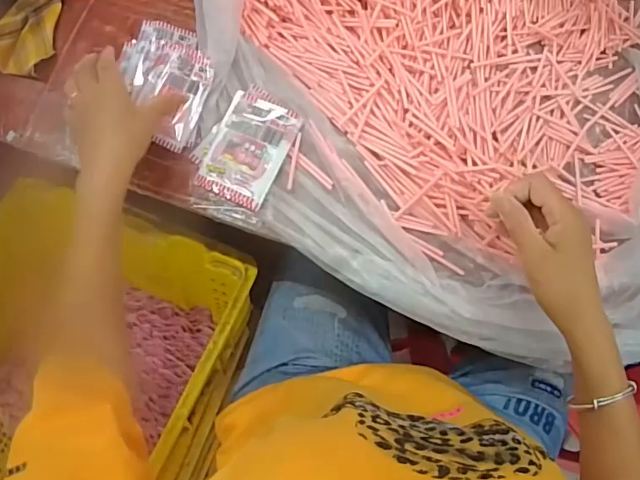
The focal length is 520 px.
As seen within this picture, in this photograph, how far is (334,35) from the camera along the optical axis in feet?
1.591

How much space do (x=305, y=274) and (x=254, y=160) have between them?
0.213 metres

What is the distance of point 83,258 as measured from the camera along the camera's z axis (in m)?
0.382

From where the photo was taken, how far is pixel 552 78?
1.588ft

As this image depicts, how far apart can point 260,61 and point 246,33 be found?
33mm

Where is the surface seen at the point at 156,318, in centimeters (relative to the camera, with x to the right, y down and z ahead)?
(-26.3, 13.0, 80.7)

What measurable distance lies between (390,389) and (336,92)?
0.940 ft

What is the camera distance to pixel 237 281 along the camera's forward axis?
2.129ft

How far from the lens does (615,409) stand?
0.338 metres

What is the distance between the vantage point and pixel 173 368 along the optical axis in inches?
30.78

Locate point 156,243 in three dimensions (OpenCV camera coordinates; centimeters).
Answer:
(-21.8, 0.6, 66.9)

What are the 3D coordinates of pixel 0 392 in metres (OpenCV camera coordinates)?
(-0.540, 0.272, 0.741)

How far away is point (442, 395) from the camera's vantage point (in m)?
0.443

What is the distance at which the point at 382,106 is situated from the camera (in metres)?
0.489

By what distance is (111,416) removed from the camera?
1.119 ft
